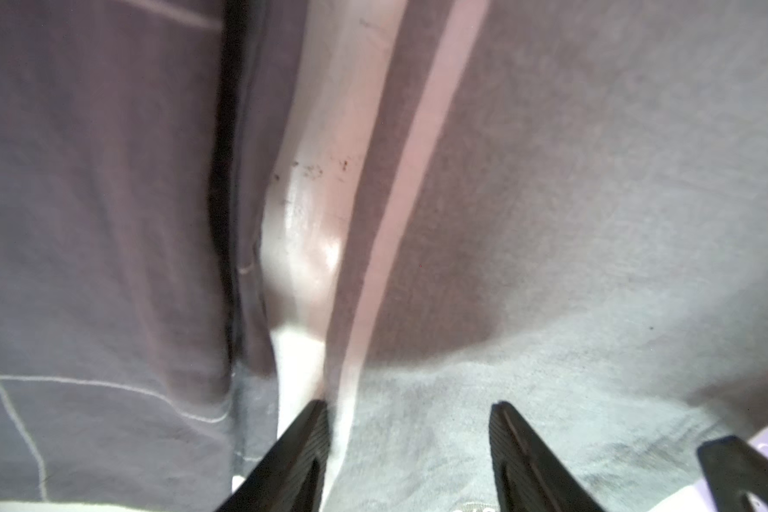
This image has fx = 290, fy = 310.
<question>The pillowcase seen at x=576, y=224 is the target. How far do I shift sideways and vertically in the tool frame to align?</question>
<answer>right 49 mm, then up 57 mm</answer>
